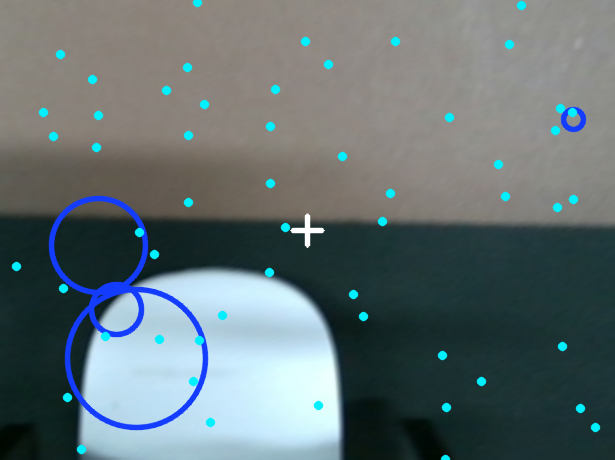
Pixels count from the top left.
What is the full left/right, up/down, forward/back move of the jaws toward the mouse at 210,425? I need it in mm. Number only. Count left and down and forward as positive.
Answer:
[+1, -12, -19]
